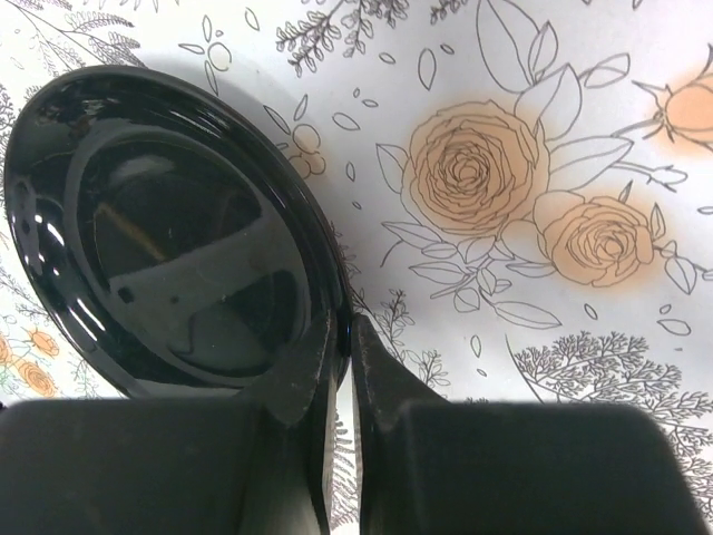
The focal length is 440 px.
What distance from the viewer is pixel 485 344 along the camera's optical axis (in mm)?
148

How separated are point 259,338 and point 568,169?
0.412 ft

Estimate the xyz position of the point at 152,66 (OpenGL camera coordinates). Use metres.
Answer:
(-0.065, 0.068, -0.144)

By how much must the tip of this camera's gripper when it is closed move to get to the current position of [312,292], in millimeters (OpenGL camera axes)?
(-11, 11, -5)

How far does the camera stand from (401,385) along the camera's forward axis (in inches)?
3.42

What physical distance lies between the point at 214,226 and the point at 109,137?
4.8 centimetres

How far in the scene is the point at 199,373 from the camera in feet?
0.652

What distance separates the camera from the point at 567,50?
0.104 metres

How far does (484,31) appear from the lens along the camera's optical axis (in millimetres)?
109

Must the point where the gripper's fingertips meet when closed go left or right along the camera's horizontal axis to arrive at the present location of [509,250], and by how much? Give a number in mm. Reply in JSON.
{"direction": "right", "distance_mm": 50}

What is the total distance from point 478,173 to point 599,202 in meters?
0.033

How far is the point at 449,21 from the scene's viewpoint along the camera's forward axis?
110mm

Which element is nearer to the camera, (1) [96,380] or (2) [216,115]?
(2) [216,115]

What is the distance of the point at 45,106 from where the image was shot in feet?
0.513

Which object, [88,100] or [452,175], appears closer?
[452,175]

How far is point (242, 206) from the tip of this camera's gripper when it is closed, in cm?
5.4

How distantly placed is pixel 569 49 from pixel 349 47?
56 millimetres

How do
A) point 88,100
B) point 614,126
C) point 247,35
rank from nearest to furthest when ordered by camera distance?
point 614,126 → point 247,35 → point 88,100

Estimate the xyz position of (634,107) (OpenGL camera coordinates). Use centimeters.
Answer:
(7.0, 4.0, -10.5)

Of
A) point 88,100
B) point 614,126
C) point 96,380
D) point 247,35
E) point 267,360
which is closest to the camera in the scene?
point 614,126

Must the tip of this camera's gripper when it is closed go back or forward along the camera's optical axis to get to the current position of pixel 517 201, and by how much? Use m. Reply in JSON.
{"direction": "back", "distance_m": 0.025}

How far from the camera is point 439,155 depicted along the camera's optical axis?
126mm

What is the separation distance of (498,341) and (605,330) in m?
0.032

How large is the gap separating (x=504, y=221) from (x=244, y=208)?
85 millimetres

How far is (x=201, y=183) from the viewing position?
15.4 centimetres

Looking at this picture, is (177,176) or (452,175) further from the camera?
(177,176)

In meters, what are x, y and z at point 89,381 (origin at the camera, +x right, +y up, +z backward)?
(-0.147, -0.063, -0.247)
